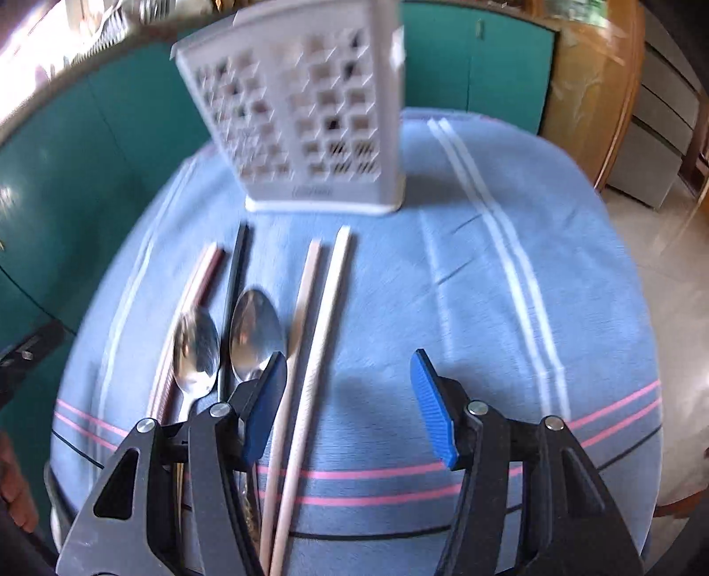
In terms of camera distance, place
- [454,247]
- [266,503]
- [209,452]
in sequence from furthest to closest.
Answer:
1. [454,247]
2. [266,503]
3. [209,452]

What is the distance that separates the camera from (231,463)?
6.0cm

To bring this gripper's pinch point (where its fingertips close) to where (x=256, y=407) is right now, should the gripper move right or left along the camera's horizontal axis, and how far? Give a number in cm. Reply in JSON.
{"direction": "left", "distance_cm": 3.2}

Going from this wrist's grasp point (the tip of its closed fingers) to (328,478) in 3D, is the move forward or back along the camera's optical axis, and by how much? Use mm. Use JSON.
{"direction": "back", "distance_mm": 18}

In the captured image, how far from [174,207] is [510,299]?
1.091ft

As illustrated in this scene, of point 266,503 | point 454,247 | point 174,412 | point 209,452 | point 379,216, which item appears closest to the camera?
point 209,452

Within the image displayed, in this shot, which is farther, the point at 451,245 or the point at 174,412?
the point at 451,245

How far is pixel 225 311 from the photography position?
0.551 ft

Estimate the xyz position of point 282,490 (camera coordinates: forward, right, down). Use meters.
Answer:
(0.108, -0.035, 0.104)

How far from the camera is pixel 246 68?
11.7cm

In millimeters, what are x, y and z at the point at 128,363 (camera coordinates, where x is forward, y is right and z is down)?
(153, -173, 59)

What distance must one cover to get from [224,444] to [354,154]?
0.175 metres

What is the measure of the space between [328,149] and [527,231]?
0.532 feet

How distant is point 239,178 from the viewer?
20.5 cm

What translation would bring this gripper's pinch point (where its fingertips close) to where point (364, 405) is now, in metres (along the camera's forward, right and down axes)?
(0.003, 0.006, 0.024)

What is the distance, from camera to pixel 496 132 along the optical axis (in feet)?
0.819

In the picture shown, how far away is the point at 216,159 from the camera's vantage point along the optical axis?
0.292 metres

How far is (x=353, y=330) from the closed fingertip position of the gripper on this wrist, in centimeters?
3.0

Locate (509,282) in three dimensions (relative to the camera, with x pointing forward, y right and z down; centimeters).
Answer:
(16.0, 10.6, -0.3)

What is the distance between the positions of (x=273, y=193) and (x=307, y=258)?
0.078 m

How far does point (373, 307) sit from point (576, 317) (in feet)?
0.470

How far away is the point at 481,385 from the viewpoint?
0.129 meters

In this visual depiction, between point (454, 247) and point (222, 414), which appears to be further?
point (454, 247)

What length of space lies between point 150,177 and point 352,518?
2.410 feet

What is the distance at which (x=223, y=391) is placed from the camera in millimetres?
137

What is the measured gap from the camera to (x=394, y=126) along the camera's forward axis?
0.143 m
